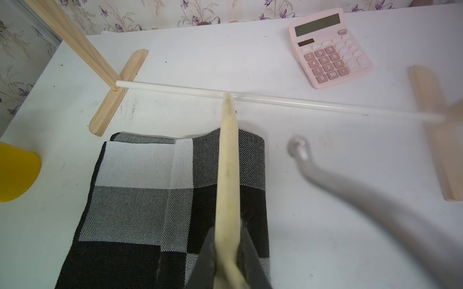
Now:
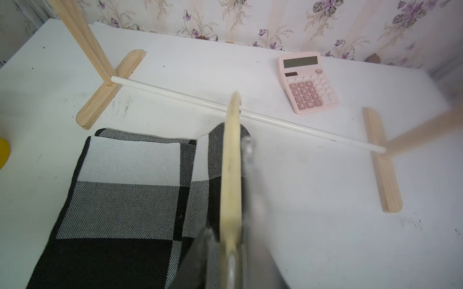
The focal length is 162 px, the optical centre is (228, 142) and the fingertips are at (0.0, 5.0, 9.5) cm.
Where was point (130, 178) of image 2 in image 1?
[141, 182]
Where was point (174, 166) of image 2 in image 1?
[182, 167]
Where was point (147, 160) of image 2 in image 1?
[157, 162]
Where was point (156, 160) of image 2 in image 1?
[165, 162]
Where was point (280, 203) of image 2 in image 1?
[301, 197]
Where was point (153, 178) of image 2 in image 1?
[162, 182]
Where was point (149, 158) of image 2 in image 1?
[158, 160]
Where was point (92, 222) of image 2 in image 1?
[108, 226]
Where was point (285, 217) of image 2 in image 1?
[311, 214]
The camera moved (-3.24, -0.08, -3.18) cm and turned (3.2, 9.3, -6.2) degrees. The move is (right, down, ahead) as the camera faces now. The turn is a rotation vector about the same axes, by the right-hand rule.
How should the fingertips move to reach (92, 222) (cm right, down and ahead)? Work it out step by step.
In image 1: (108, 226)
Lens distortion: small
Without the rotation = (108, 226) rotated by (-3.2, -9.3, 6.2) degrees = (45, 235)
Shift in x = 45 - 92 = -47 px
Pixels from centre = 45 - 228 = -183 px
Depth = (focal length · move right - pixels from centre · move ahead) / shift = (162 · (-3.24) - (-183) · (-3.18)) / (-47) = (-524.88 - 581.94) / (-47) = -1106.82 / (-47) = 23.5 cm
Right of the camera ≈ -19.6 cm
Down from the camera ≈ 11.0 cm
Offset = (right, down, depth) - fingertips = (-19.6, 11.0, 23.5) - (0.0, 5.0, 9.5) = (-19.6, 6.0, 14.0) cm
Would closing now pinch that exact spot? no
